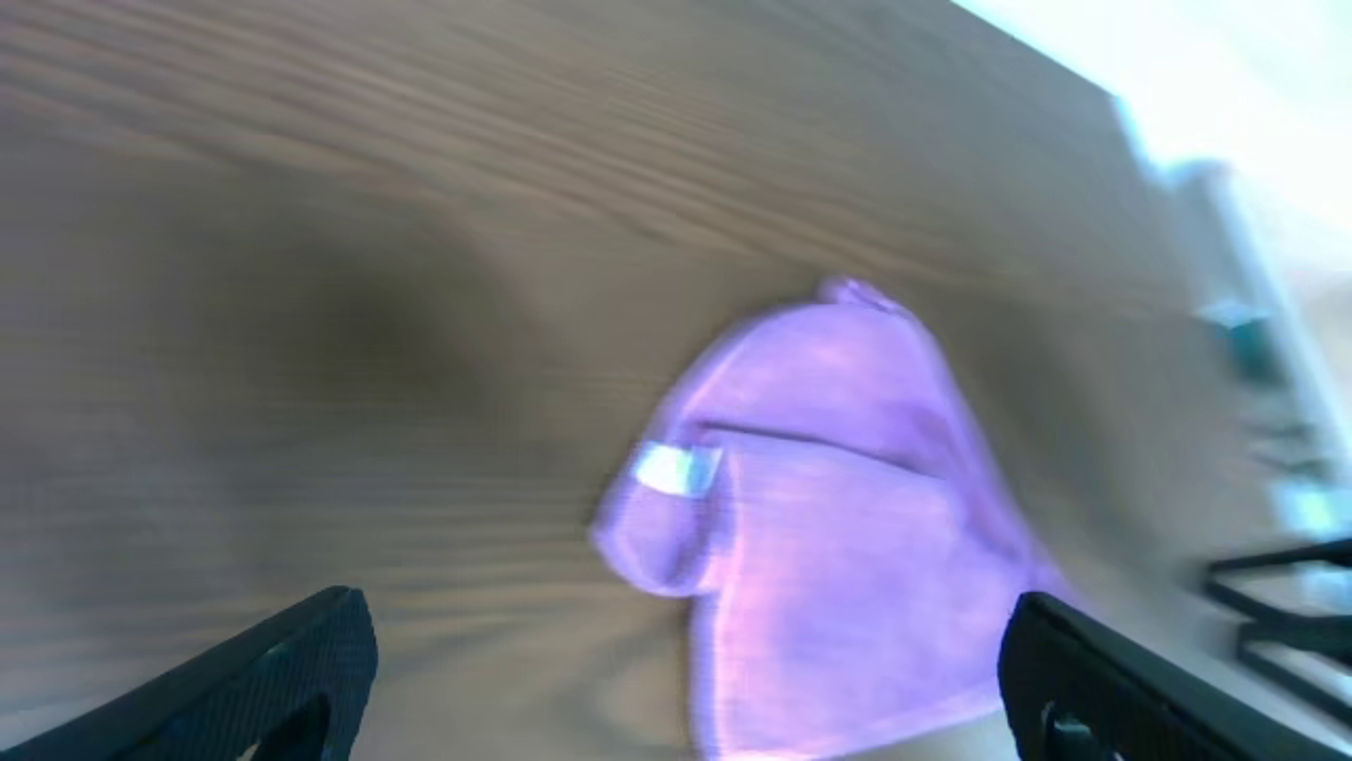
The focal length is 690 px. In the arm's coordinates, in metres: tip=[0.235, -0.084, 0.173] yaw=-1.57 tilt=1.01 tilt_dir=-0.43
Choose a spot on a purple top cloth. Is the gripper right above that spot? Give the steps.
Purple top cloth: at (810, 506)
Going straight down, the gripper lands at: (376, 660)
Offset right in the image: about 0.190 m
Offset up in the image: about 0.079 m
Image right, in the arm's axes = (cos(yaw), sin(yaw)) = (cos(-1.57), sin(-1.57)) = (0.001, -1.000)
Image up, in the arm's axes = (-sin(yaw), cos(yaw)) = (1.000, 0.001)
Move = offset right * image right + offset up * image up = 0.190 * (0.001, -1.000) + 0.079 * (1.000, 0.001) = (0.079, -0.190) m
New position = tip + move = (0.235, -0.084) + (0.079, -0.190) = (0.314, -0.274) m
Length of the move = sqrt(0.079^2 + (-0.190)^2) = 0.206 m
Lined up (within 0.02 m)? 0.206 >= 0.02, so no
